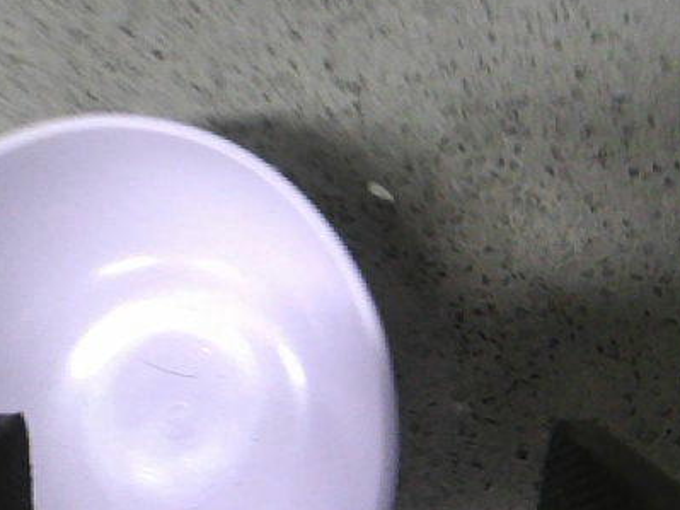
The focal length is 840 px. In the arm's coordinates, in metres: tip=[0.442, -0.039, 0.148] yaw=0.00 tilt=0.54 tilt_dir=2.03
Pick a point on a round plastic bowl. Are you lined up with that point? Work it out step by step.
Round plastic bowl: at (113, 278)
Spot straight below the gripper: (352, 444)
Error right in the image ≈ -0.061 m
Error up in the image ≈ 0.035 m
Image right, in the arm's axes = (cos(yaw), sin(yaw)) = (cos(0.00), sin(0.00)) = (1.000, 0.000)
Image up, in the arm's axes = (-sin(yaw), cos(yaw)) = (0.000, 1.000)
Move = error right * image right + error up * image up = -0.061 * (1.000, 0.000) + 0.035 * (0.000, 1.000) = (-0.061, 0.035) m
Target = tip + move = (0.442, -0.039) + (-0.061, 0.035) = (0.381, -0.004) m
Distance to move = sqrt((-0.061)^2 + 0.035^2) = 0.070 m
Lined up (within 0.02 m)? 0.070 >= 0.02, so no
